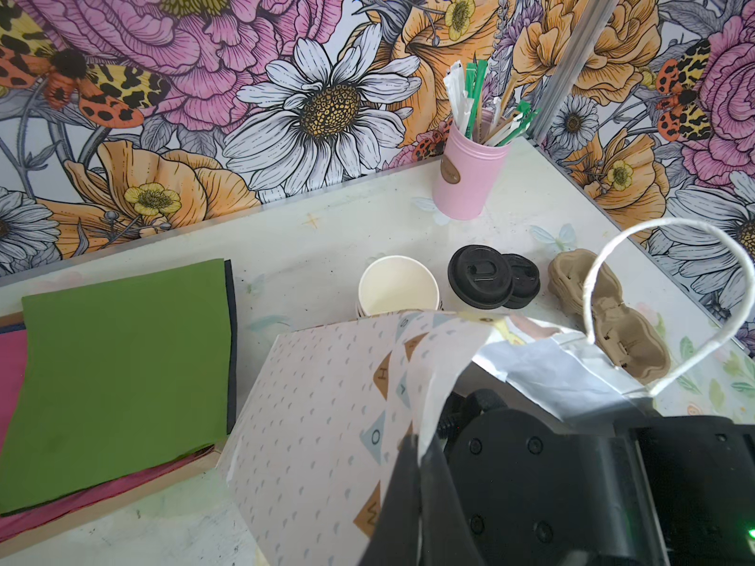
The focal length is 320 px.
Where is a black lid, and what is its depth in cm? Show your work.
Location: (481, 281)
Endpoints: (447, 270), (513, 283)
Size in pixels = √((513 − 447)² + (283 − 270)²) = 67 px
Real size ≈ 8.5 cm
Depth = focal length × real size ÷ size in pixels = 320 × 8.5 ÷ 67 = 40.6 cm
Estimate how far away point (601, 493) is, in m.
0.109
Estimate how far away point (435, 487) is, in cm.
7.2
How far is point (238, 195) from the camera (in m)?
0.536
